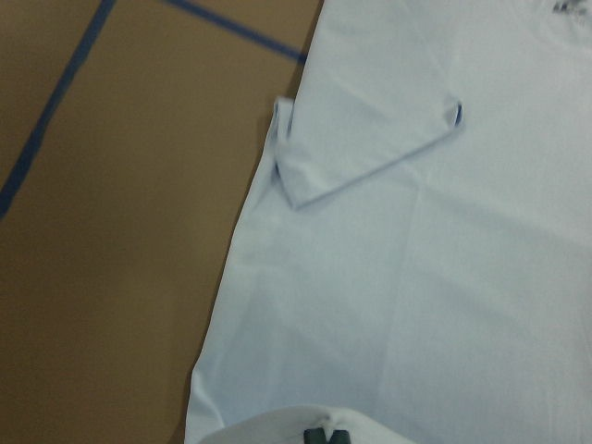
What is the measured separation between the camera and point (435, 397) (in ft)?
1.057

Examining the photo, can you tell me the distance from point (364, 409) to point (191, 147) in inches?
9.04

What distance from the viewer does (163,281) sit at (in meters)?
0.299

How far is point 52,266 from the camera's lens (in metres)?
0.285

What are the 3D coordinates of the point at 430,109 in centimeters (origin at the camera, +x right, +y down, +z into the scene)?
(11.6, -9.9, 37.2)

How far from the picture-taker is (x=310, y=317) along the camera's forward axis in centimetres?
31.6

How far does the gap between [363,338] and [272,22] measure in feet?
0.864

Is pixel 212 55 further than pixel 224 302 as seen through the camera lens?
Yes

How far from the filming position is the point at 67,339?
279 millimetres

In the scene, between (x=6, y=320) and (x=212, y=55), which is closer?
(x=6, y=320)

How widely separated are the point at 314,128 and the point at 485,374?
0.234 m

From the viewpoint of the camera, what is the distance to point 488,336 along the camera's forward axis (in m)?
0.342

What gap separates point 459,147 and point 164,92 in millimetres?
247

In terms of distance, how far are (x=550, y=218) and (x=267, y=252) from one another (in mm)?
253

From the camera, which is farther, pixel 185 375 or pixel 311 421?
pixel 185 375

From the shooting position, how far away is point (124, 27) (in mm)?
327

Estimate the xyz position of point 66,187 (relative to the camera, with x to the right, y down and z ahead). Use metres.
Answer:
(-0.159, -0.026, 0.296)

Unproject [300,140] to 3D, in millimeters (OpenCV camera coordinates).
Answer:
(3, -66, 339)

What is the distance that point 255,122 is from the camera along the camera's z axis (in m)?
0.335

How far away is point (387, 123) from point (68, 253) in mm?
261

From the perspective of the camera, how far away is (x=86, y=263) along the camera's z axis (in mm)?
290

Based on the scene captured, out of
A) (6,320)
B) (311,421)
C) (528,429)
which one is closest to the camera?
(311,421)

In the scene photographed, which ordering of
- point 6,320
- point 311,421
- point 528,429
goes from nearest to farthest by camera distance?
point 311,421, point 6,320, point 528,429
